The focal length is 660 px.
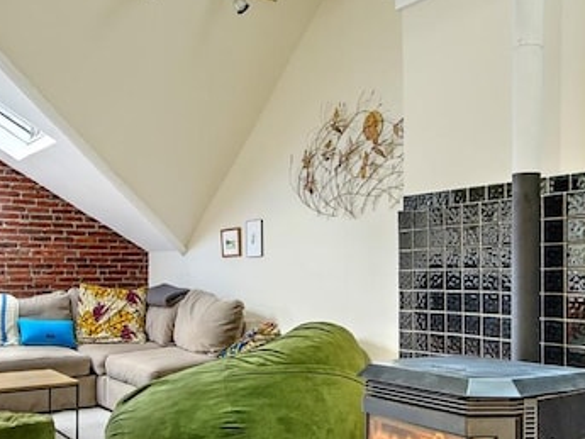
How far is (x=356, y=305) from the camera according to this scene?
3.98 meters

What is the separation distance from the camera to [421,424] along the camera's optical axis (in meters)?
1.73

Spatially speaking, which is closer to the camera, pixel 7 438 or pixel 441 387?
pixel 441 387

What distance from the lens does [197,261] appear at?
581 cm

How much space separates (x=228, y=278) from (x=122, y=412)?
2128mm

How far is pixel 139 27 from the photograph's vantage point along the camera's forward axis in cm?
413

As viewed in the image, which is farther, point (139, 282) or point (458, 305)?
point (139, 282)

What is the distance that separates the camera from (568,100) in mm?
2252

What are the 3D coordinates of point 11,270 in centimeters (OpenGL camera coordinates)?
(-253, -46, -595)

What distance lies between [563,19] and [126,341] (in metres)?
4.39

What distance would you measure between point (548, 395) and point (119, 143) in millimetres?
3744

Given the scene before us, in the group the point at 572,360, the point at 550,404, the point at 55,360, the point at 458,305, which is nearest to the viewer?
the point at 550,404

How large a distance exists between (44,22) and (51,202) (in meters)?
2.61

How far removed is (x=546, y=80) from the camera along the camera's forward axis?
7.59 ft

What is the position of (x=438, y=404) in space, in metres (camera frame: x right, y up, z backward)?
(0.38, -0.48, -1.67)

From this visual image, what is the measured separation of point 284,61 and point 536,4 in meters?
2.71

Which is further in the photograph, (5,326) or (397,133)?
(5,326)

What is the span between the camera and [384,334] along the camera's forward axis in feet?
12.4

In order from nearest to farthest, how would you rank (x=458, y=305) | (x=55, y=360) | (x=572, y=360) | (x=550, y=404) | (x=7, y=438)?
(x=550, y=404) → (x=572, y=360) → (x=458, y=305) → (x=7, y=438) → (x=55, y=360)

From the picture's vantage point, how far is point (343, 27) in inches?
168

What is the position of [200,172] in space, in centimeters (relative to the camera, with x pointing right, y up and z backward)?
(-73, 37, -531)

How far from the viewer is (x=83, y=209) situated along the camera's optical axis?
20.2ft

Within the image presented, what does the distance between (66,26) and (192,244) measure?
2389mm
